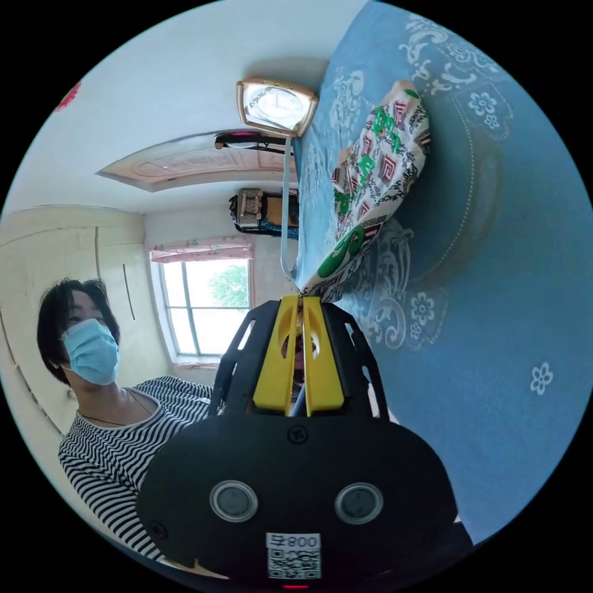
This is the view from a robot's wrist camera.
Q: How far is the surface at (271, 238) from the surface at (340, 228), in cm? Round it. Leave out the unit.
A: 367
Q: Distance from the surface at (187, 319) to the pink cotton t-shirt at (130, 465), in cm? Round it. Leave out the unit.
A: Can't see any pink cotton t-shirt
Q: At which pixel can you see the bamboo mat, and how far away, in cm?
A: Not in frame
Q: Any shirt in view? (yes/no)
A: Yes
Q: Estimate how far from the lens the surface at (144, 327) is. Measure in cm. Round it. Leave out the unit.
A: 343
